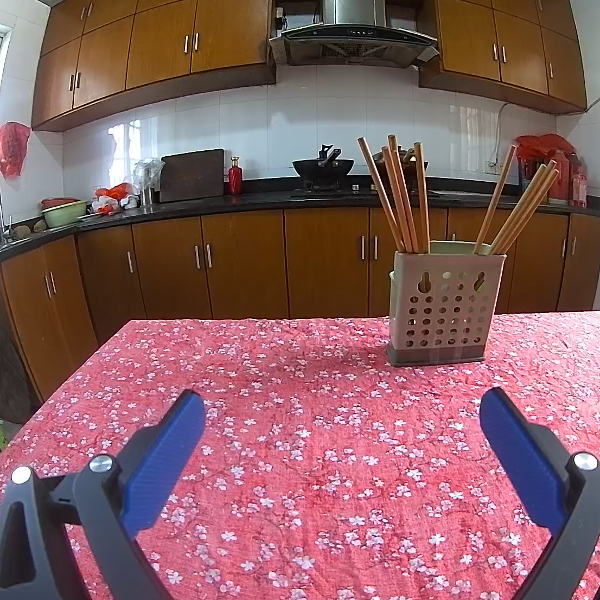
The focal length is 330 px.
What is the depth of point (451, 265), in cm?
35.3
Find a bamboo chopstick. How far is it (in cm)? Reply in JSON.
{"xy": [397, 195], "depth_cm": 30.1}
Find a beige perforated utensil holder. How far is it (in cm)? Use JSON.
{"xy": [442, 293], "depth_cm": 36.7}
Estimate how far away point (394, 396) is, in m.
0.343
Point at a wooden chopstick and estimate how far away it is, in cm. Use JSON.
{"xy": [394, 231], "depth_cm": 33.9}
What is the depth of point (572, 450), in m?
0.239
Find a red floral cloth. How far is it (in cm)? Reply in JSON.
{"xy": [343, 498], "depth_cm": 22.0}
